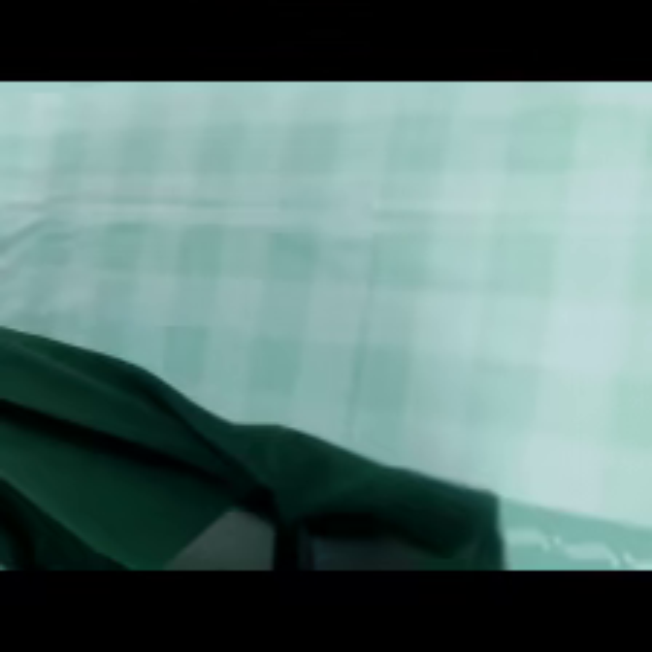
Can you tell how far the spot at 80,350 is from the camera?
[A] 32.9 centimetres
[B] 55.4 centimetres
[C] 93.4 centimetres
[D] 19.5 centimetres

[B]

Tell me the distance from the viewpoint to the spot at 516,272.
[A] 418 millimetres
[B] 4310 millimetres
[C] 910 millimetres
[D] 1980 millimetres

[A]

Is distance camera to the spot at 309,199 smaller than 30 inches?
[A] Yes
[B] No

[A]

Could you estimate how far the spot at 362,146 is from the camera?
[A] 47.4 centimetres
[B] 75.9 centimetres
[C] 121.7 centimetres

[A]

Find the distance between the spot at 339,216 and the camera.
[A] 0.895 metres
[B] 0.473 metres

[B]

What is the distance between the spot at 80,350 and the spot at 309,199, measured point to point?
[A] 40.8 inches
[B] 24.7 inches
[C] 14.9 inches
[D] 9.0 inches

[D]

